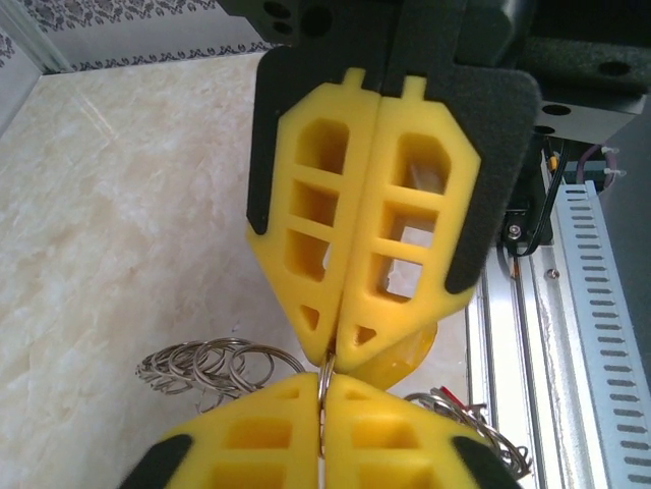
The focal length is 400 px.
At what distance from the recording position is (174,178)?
0.52 m

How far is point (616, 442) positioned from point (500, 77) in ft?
1.11

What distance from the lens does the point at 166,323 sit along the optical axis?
41.3 centimetres

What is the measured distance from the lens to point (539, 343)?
333 millimetres

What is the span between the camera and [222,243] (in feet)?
1.48

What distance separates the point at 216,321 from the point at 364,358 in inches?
13.25

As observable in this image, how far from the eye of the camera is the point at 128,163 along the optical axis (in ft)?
1.80

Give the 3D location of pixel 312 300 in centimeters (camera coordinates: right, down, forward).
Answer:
(-0.1, 1.2, 9.0)

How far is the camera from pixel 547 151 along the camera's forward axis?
0.42 metres

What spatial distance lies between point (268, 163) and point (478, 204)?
0.04 metres

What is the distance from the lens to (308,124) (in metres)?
0.08

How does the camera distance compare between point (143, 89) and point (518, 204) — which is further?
point (143, 89)

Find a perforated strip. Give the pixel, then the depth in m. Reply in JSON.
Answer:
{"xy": [600, 306], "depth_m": 0.336}

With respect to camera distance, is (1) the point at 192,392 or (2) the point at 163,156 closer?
(1) the point at 192,392

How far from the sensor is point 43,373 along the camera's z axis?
0.41m

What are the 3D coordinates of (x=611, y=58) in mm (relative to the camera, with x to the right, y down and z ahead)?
(61, -39, 82)

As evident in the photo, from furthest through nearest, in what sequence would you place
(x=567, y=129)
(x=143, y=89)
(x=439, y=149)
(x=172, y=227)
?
(x=143, y=89) > (x=172, y=227) > (x=567, y=129) > (x=439, y=149)

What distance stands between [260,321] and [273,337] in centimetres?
2.2
